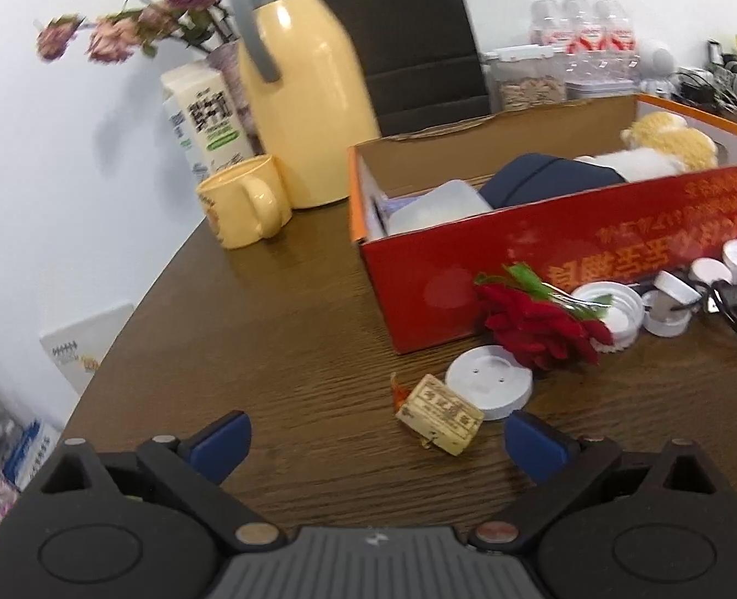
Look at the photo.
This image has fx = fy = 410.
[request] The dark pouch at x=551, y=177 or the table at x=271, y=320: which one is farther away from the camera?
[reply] The table is more distant.
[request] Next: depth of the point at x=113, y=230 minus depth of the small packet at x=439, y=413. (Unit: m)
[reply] by 0.596 m
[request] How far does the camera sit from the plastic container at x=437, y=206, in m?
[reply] 0.242 m.
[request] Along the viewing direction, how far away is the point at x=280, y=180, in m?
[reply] About 0.454 m.
